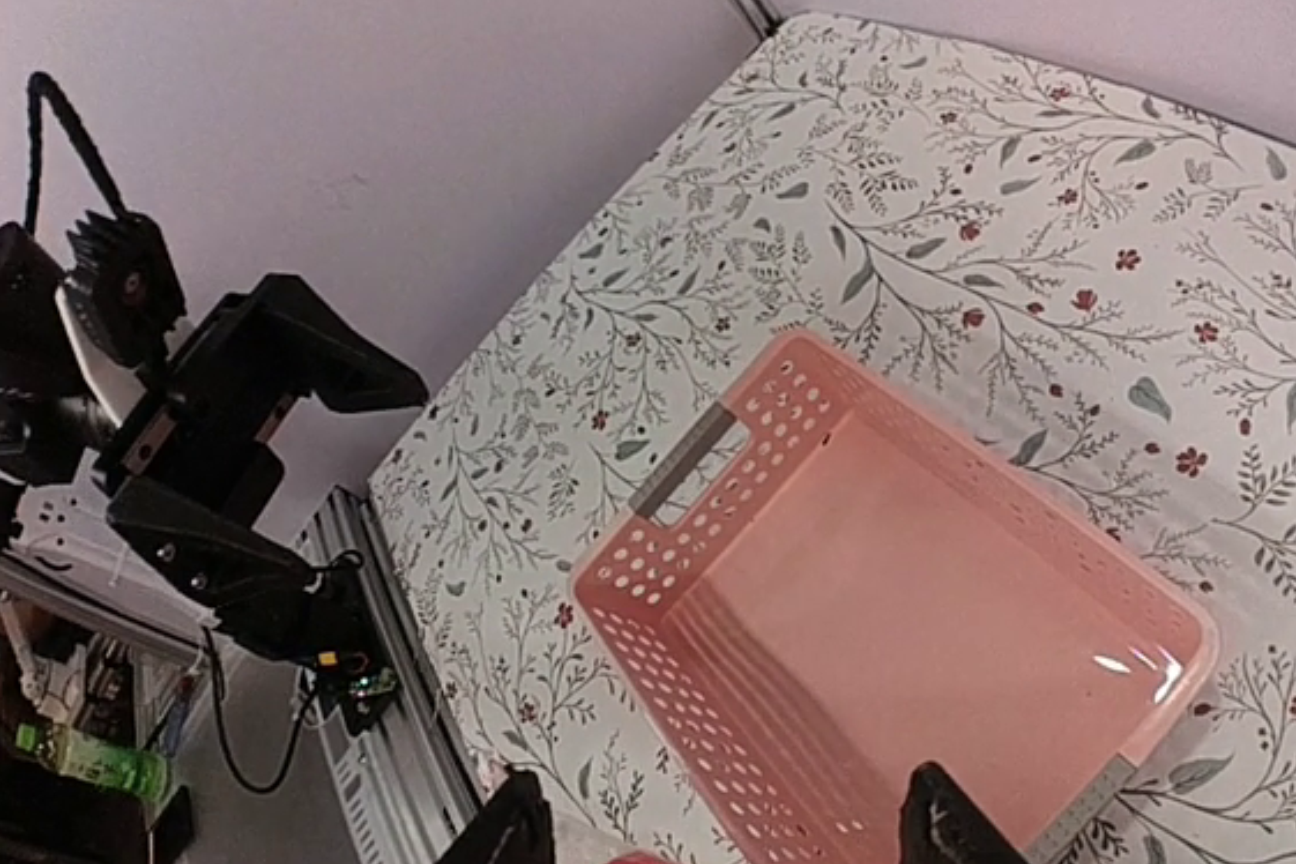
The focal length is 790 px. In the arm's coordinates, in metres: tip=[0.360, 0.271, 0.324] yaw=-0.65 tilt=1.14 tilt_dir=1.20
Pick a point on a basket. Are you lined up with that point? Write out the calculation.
Basket: pixel (872, 601)
Going straight down, the gripper lands at: (1066, 833)
Error right in the picture: about -0.087 m
Error up in the picture: about 0.145 m
Picture right, in the arm's axes = (cos(yaw), sin(yaw)) = (cos(-0.65), sin(-0.65)) = (0.796, -0.605)
Picture up, in the arm's axes = (-sin(yaw), cos(yaw)) = (0.605, 0.796)
Move = error right * picture right + error up * picture up = -0.087 * (0.796, -0.605) + 0.145 * (0.605, 0.796) = (0.018, 0.168) m
Target = tip + move = (0.360, 0.271) + (0.018, 0.168) = (0.378, 0.439) m
Distance to move = sqrt(0.018^2 + 0.168^2) = 0.169 m
Lined up (within 0.02 m)? 0.169 >= 0.02, so no
